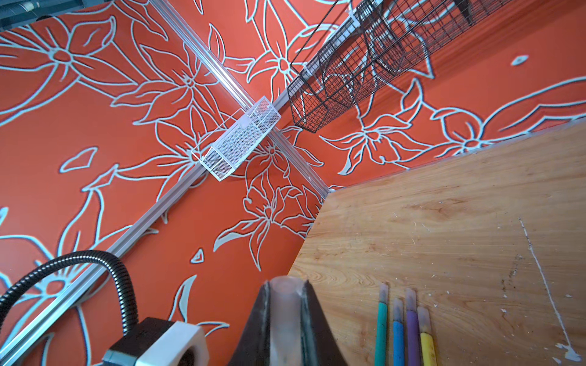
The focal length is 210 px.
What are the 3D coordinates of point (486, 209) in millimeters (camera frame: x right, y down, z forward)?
(360, 56, 367)

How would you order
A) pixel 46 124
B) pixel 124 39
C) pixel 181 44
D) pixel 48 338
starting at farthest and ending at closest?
pixel 181 44 > pixel 124 39 > pixel 46 124 > pixel 48 338

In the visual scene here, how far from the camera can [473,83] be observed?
0.43 m

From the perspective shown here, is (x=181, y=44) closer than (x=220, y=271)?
No

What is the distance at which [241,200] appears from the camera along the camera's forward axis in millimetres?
699

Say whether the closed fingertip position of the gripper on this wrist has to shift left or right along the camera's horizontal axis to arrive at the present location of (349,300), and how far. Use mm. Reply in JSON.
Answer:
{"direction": "right", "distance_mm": 138}

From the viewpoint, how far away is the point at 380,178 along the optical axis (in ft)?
2.18

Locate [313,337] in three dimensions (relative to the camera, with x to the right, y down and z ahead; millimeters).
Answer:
(8, 45, 61)

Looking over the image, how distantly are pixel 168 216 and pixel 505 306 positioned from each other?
68.9 centimetres

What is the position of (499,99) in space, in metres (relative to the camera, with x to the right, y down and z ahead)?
(0.437, -0.148, 0.419)

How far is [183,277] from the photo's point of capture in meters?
0.56

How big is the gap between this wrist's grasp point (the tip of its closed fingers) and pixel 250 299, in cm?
63.4

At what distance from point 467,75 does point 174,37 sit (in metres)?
0.85

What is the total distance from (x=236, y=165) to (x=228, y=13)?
42.5cm

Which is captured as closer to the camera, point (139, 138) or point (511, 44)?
point (511, 44)

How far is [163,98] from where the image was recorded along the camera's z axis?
0.64 metres

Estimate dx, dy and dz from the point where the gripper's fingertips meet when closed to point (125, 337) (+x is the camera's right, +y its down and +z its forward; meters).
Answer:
(-0.096, 0.040, 0.029)

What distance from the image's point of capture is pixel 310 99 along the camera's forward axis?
63.8cm

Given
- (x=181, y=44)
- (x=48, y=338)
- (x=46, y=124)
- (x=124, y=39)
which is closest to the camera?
(x=48, y=338)

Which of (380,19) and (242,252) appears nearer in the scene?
(380,19)

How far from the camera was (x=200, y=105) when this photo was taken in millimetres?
700

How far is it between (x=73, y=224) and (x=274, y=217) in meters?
0.53

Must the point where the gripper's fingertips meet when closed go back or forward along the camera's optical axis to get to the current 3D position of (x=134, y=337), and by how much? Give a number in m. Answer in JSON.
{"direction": "forward", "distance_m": 0.029}

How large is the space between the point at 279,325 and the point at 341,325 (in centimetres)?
43.3

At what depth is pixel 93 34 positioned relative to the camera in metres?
0.58

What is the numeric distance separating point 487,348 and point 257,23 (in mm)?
760

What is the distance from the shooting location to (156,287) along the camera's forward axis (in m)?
0.52
